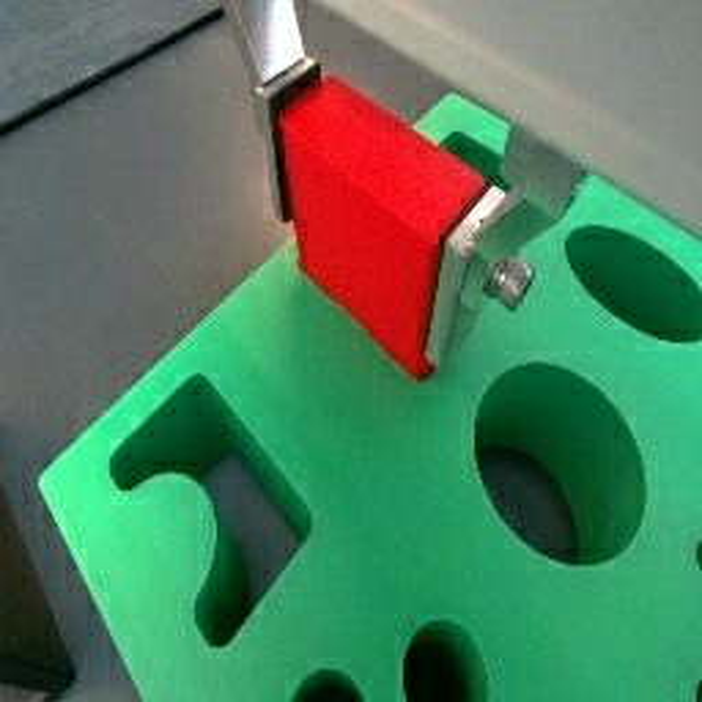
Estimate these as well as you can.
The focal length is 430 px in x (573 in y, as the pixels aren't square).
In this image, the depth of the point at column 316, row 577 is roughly 12.0 cm.
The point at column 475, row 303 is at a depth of 11.6 cm.
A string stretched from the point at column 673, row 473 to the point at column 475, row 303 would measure 7.9 cm.
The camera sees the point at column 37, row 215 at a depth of 27.0 cm.
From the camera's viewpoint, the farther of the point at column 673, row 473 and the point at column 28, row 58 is the point at column 28, row 58.
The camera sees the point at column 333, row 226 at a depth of 14.0 cm.
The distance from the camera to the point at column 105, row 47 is 34.0 cm.
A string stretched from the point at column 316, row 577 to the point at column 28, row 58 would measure 36.8 cm.
